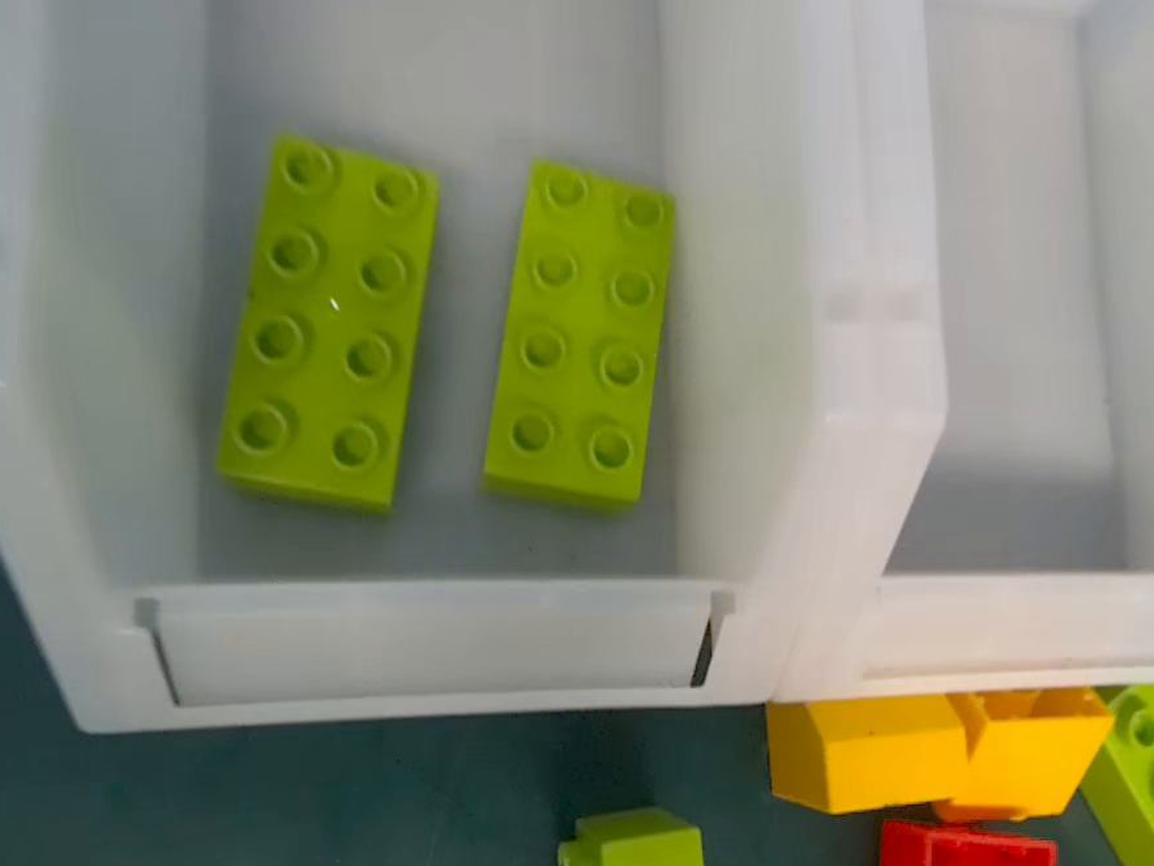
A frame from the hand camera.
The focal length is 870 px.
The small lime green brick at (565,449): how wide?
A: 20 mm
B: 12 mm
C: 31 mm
C: 31 mm

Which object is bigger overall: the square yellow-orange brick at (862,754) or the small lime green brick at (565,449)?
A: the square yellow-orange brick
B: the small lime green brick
B: the small lime green brick

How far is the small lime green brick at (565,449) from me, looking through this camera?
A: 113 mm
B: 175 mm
B: 175 mm

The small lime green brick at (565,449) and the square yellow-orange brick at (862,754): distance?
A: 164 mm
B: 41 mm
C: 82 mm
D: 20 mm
C: 82 mm

